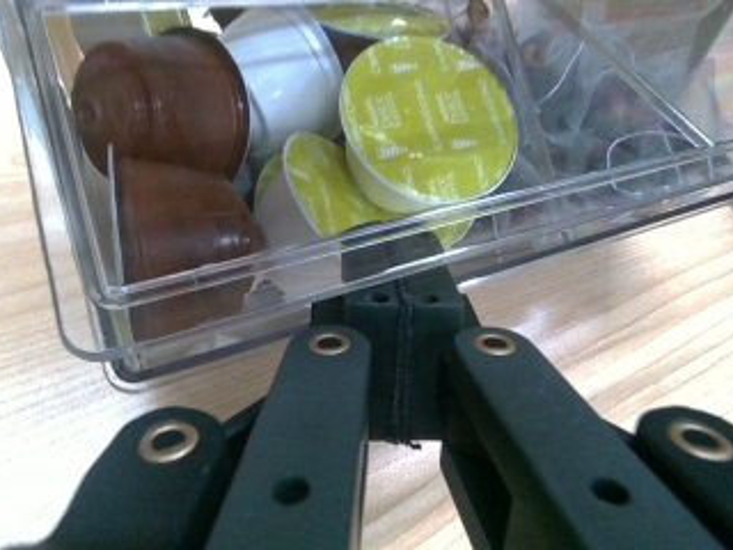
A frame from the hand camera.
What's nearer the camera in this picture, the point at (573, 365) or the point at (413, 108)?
the point at (413, 108)
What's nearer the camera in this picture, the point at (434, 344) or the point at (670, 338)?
the point at (434, 344)
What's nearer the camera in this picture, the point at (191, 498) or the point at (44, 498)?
the point at (191, 498)
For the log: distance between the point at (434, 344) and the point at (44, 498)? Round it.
approximately 14 centimetres
